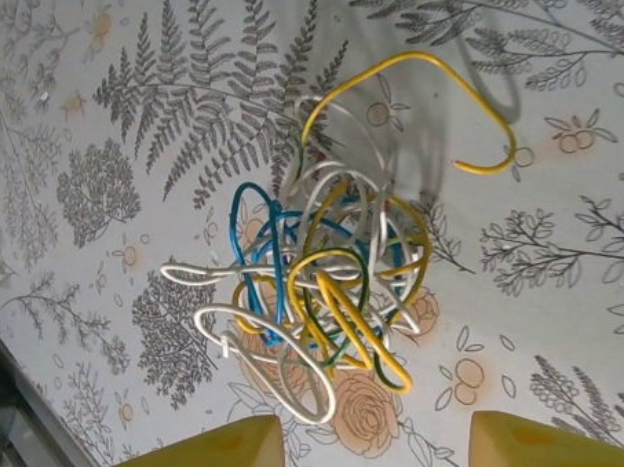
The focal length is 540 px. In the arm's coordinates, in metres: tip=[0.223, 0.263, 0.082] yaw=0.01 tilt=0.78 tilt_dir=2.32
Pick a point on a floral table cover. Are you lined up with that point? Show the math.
Floral table cover: at (126, 53)
Spot straight below the gripper: (510, 382)
Gap right in the picture ≈ -0.184 m
Gap up in the picture ≈ 0.143 m
Picture right, in the arm's axes = (cos(yaw), sin(yaw)) = (cos(0.01), sin(0.01)) = (1.000, 0.010)
Picture up, in the arm's axes = (-sin(yaw), cos(yaw)) = (-0.010, 1.000)
Move = gap right × picture right + gap up × picture up = -0.184 × (1.000, 0.010) + 0.143 × (-0.010, 1.000) = (-0.185, 0.141) m
Goal = tip + move = (0.223, 0.263) + (-0.185, 0.141) = (0.038, 0.404) m
Length of the move = √((-0.185)² + 0.141²) = 0.233 m
Lined up (within 0.02 m)? 0.233 ≥ 0.02, so no
